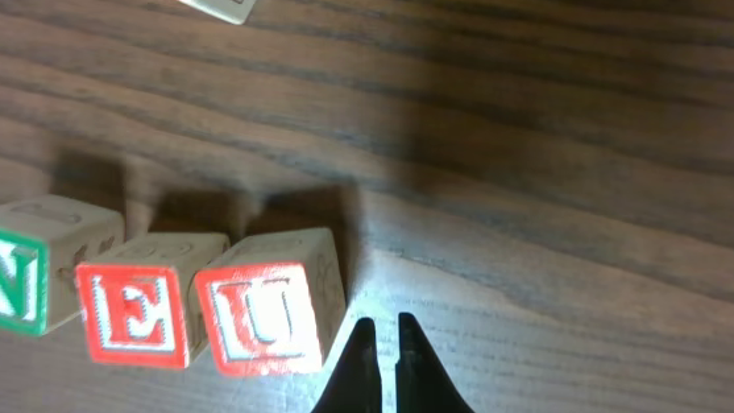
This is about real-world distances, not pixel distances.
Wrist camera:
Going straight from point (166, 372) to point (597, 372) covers 146 mm.
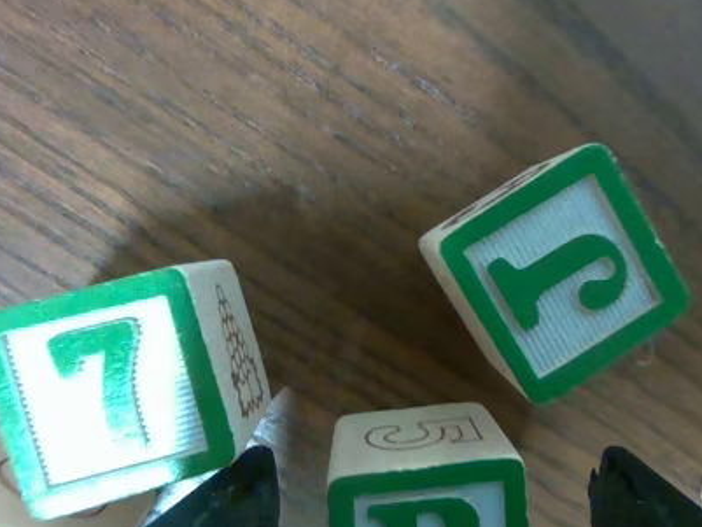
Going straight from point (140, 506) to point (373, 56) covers 94 mm.
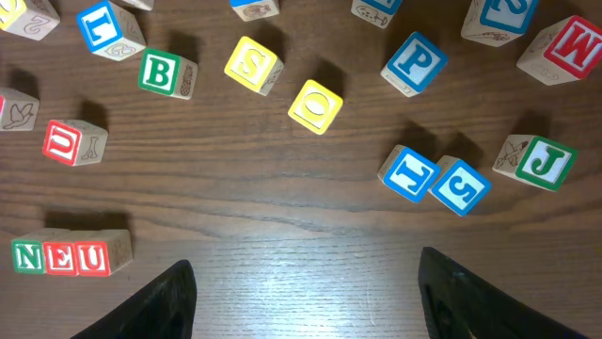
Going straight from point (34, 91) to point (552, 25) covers 417 mm.
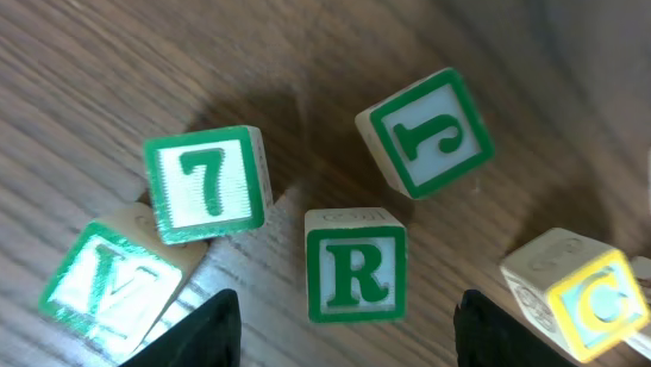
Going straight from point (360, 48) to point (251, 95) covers 42 mm.
